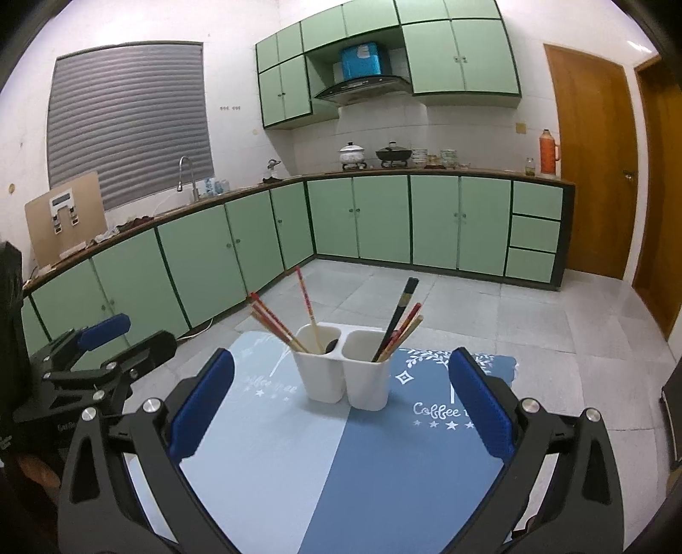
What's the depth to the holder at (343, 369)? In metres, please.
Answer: About 0.360 m
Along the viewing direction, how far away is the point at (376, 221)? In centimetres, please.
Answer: About 200.5 cm
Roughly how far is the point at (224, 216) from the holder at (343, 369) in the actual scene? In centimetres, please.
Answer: About 149.3 cm
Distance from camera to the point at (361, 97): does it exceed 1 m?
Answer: Yes
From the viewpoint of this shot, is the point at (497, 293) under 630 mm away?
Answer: No
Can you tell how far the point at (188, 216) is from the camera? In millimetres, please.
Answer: About 1327 mm
